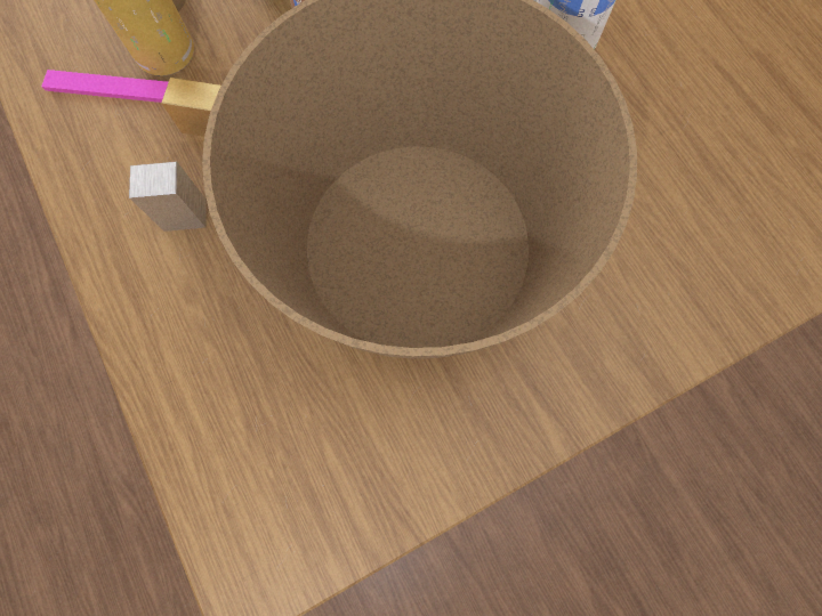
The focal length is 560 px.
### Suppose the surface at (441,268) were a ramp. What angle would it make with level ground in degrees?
0 degrees

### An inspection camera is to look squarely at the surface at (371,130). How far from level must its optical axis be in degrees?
11 degrees

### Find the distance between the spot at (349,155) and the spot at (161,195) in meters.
0.148 m

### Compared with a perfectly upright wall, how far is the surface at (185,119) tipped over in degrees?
0 degrees

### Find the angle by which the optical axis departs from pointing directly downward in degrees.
16 degrees

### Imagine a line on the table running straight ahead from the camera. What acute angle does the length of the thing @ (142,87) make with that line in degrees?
82 degrees

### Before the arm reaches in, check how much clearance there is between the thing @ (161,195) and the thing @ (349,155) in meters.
0.068 m

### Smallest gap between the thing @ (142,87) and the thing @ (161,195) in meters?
0.096 m

